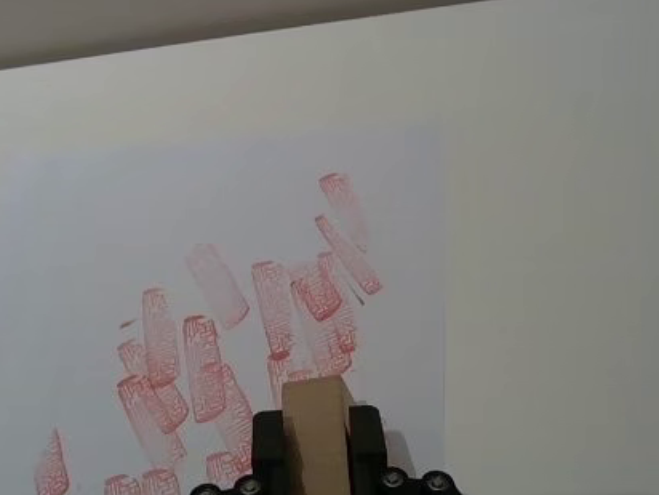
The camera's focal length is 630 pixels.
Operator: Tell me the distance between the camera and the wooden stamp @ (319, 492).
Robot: Estimated at 157 mm.
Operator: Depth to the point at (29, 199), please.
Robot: About 264 mm from the camera.
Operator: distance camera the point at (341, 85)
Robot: The point at (341, 85) sits about 257 mm away.
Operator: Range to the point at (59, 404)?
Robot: It's 214 mm away.
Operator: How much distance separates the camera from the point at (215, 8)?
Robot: Approximately 308 mm.
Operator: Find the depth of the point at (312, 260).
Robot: Roughly 220 mm.
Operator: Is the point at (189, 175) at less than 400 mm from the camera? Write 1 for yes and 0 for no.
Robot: 1
